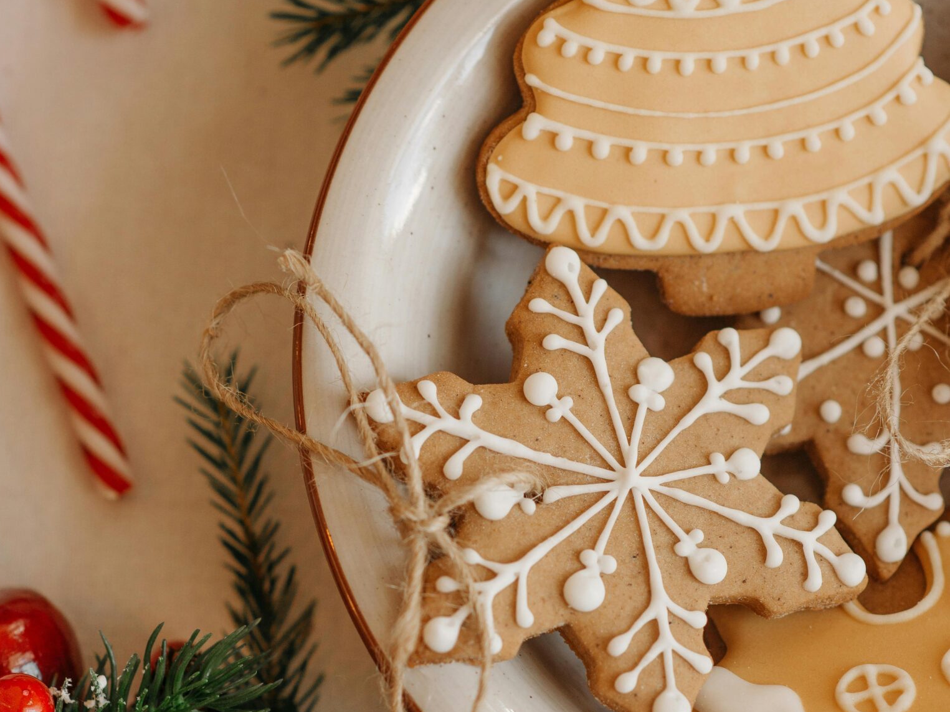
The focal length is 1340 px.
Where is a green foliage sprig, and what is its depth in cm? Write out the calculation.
Position in the image: (252, 536)
Endpoints: (189, 367), (303, 708)
Apparent span = √((303 - 189)² + (708 - 367)²) = 360 px
Real span ≈ 8.6 cm
Distance from the camera = focal length × real span / apparent span = 1340 × 8.6 / 360 = 32.0 cm
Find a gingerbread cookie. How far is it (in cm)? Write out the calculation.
Position in the image: (616, 495)
Endpoints: (511, 318), (764, 614)
Apparent span = √((764 - 511)² + (614 - 318)²) = 389 px
Real span ≈ 7.6 cm
Distance from the camera = focal length × real span / apparent span = 1340 × 7.6 / 389 = 26.2 cm
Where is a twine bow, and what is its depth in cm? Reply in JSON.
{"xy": [381, 476], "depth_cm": 24.8}
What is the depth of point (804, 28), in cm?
26.2
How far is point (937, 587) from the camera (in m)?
0.272
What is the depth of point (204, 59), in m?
0.342
